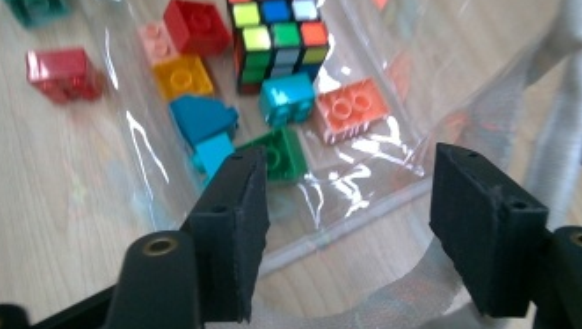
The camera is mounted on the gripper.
What is the direct line distance between point x=392, y=131 and the small blocks at pixel x=352, y=115 (inches)? Return JSON.
=> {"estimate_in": 1.7}
What is the direct line distance between point x=148, y=113 and the puzzle cube at pixel x=273, y=18 (inches)? Return JSON.
=> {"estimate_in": 4.2}
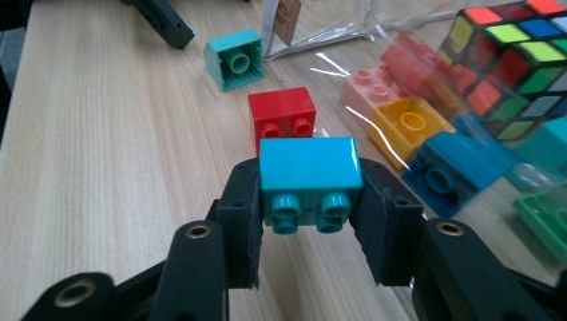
What is the direct line distance between the red brick at pixel x=281, y=111 and the turquoise two-stud brick at pixel x=308, y=171 (inches)? Return JSON.
=> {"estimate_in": 2.6}
What is the direct line distance between point x=294, y=273 and point x=154, y=38 (inches)? Return JSON.
=> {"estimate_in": 8.3}
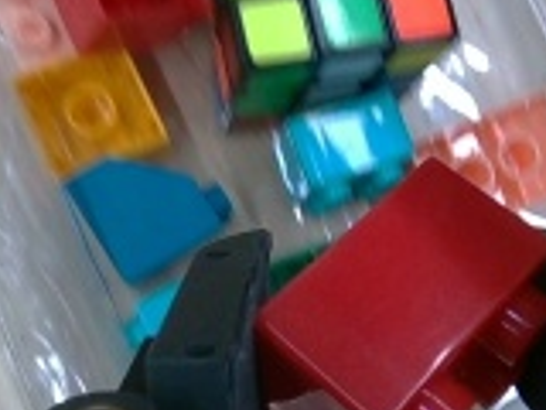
What is the direct line distance between point x=489, y=76 and point x=448, y=336 (inches)? Return JSON.
=> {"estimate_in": 6.9}
What is the direct line distance between point x=428, y=145 and point x=220, y=155 (inches)? Return JSON.
=> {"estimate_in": 2.5}
